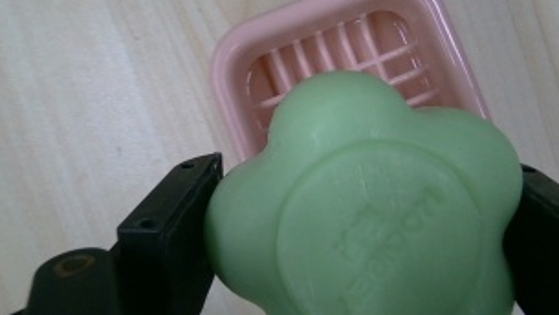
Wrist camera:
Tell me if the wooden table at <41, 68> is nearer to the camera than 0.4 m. Yep
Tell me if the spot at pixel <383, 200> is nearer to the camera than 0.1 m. Yep
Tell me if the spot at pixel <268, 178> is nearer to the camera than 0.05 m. Nope
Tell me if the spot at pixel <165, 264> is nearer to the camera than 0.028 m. Nope
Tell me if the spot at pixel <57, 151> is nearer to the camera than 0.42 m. Yep
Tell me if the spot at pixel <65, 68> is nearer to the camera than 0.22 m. Yep
